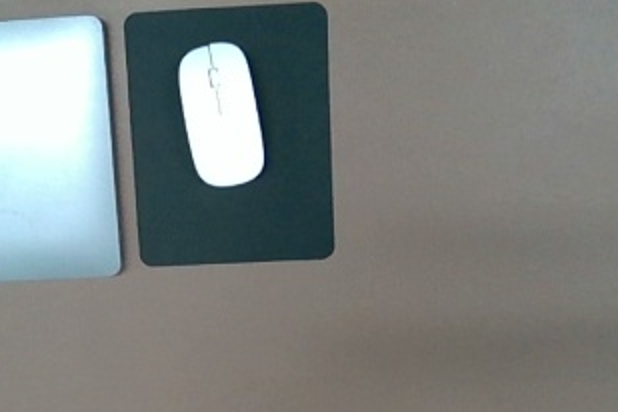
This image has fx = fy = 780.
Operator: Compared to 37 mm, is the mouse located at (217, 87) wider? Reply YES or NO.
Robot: YES
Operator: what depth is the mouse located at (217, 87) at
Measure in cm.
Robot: 61.1 cm
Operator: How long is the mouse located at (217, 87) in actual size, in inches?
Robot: 4.4 in
